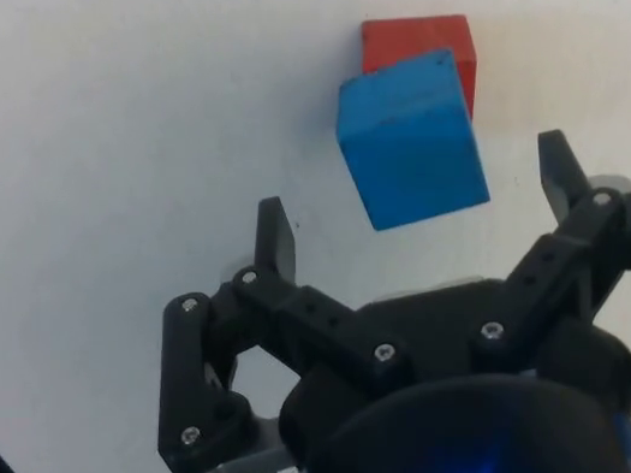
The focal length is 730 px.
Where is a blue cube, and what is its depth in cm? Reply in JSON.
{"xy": [406, 137], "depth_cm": 27.8}
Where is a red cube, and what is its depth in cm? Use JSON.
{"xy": [390, 41], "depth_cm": 32.9}
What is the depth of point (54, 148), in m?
0.40
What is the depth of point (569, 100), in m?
0.37
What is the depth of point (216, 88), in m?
0.37
